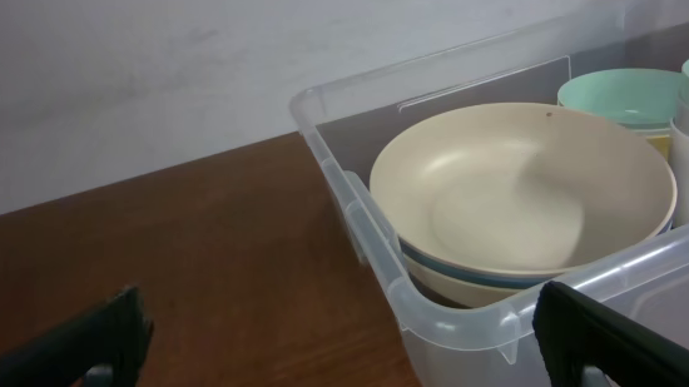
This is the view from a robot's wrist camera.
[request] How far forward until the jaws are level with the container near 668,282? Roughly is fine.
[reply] 4 centimeters more.
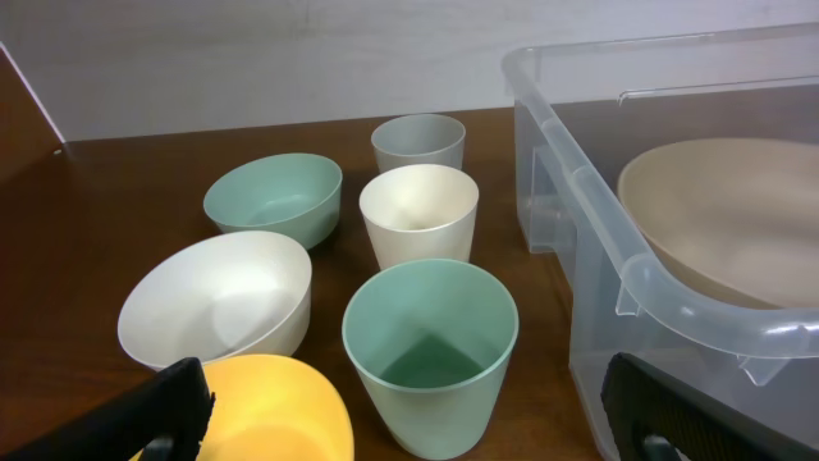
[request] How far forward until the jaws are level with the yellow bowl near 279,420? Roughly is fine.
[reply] 9 centimeters more.
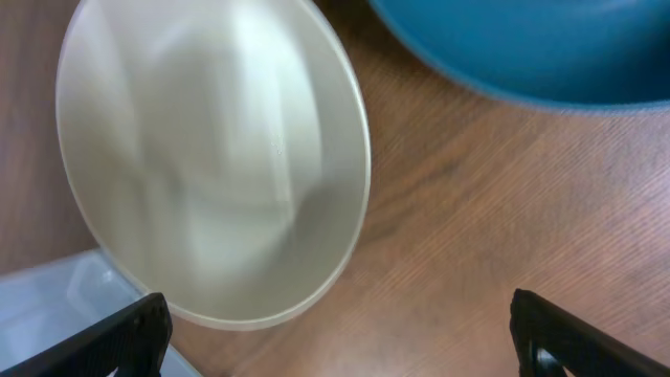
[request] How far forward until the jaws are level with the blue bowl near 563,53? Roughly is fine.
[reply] 9 centimeters more.
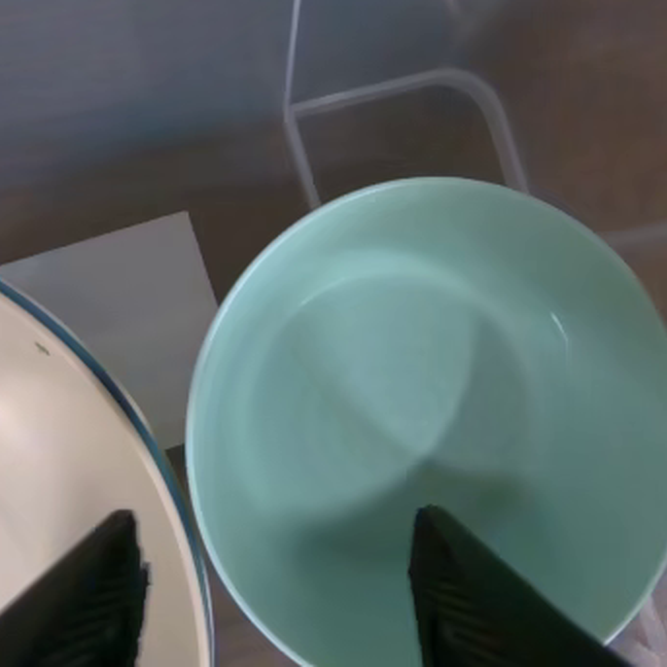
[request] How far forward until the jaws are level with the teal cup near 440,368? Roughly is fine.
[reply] 9 centimeters more.
